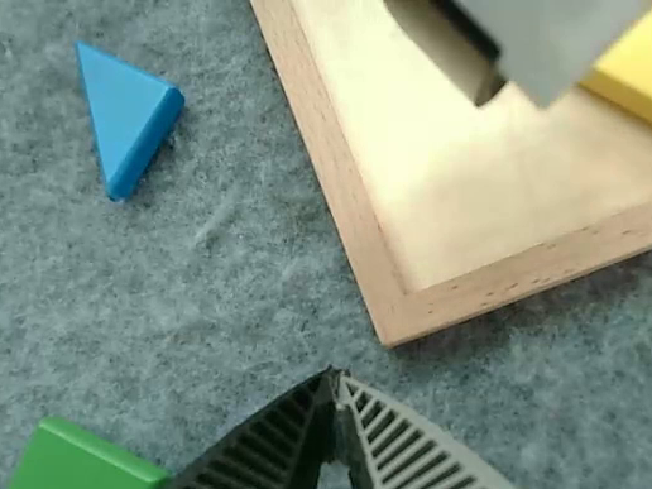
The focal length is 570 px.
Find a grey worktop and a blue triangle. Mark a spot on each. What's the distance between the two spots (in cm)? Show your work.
Grey worktop: at (595, 418), depth ≈ 12.9 cm
Blue triangle: at (125, 106), depth ≈ 15.0 cm
Offset across the image ≈ 13.8 cm
Depth offset = 15.0 − 12.9 = 2.1 cm
Distance = √(offset across the image² + depth offset²) = √(13.8² + 2.1²) = 14.0 cm
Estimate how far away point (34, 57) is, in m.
0.167
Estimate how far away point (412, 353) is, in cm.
13.7
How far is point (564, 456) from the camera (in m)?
0.129
